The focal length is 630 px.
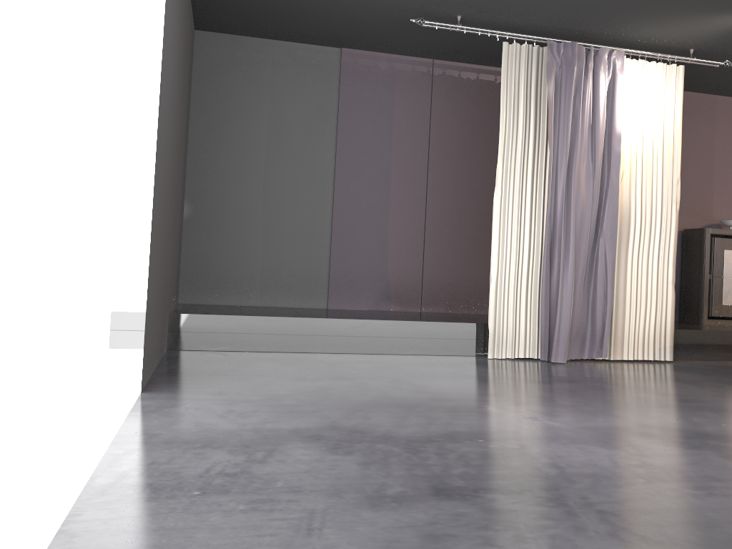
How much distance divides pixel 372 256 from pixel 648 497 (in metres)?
4.46

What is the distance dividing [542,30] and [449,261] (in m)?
2.46

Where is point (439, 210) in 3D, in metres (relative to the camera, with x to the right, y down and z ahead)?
(0.79, -0.35, 6.75)

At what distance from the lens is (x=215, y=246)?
626 cm

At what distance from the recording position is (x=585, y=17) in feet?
17.9

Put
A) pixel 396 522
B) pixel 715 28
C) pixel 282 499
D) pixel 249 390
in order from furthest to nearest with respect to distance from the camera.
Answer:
pixel 715 28
pixel 249 390
pixel 282 499
pixel 396 522

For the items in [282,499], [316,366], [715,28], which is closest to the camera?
[282,499]

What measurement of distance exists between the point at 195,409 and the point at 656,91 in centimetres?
513

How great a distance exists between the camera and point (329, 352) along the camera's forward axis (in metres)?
5.45

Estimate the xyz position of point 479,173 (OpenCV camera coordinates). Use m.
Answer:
(1.23, -0.76, 6.86)

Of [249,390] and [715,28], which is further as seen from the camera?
[715,28]

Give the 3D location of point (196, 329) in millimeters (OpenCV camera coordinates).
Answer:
(-1398, 714, 5214)

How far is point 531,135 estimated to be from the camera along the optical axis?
5736 mm

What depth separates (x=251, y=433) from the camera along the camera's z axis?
9.40 feet

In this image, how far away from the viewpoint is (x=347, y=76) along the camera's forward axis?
21.5ft

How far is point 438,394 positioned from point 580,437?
104 centimetres

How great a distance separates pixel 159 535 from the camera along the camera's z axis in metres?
1.79

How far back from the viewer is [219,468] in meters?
2.38

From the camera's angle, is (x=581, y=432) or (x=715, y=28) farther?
(x=715, y=28)

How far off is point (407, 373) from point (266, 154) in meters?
2.85

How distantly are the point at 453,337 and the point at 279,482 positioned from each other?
3.61 meters

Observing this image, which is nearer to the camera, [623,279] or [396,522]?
[396,522]

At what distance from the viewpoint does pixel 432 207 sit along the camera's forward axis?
673 centimetres
